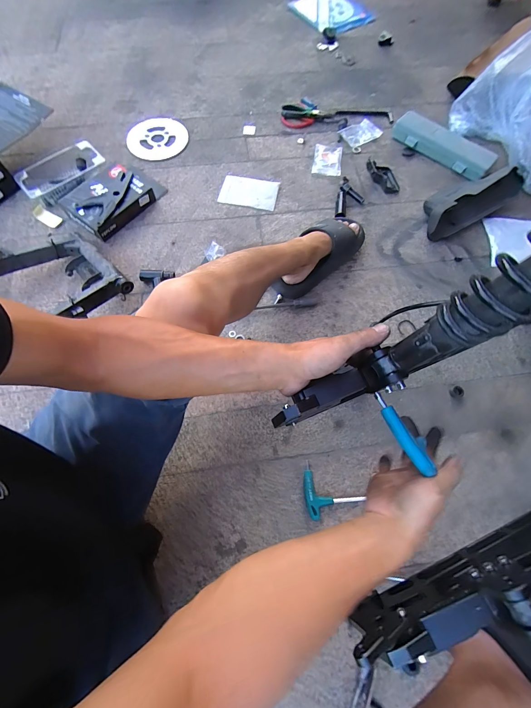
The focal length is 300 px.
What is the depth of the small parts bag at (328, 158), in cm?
85.3
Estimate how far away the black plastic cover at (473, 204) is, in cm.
75.6
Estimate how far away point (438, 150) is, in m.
0.826
